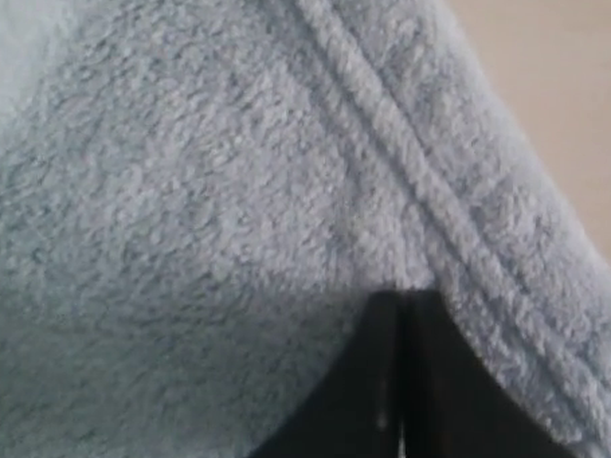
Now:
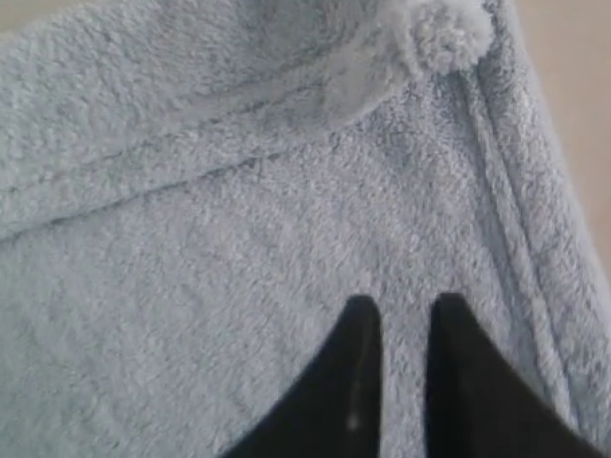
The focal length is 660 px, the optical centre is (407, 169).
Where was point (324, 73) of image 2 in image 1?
out of view
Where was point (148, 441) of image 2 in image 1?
out of view
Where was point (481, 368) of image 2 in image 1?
on the gripper
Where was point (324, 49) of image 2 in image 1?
out of view
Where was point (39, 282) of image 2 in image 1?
out of view
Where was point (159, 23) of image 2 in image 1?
out of view
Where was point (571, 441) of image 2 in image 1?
on the gripper
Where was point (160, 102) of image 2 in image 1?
out of view
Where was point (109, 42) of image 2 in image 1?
out of view
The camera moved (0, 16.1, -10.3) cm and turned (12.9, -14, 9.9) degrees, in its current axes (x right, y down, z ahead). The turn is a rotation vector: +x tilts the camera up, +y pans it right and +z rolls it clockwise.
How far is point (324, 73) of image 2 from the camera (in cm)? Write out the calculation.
In image 1: out of view, so can't triangulate
Depth ≈ 21.5 cm
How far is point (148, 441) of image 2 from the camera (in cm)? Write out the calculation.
In image 1: out of view, so can't triangulate
Depth ≈ 20.9 cm
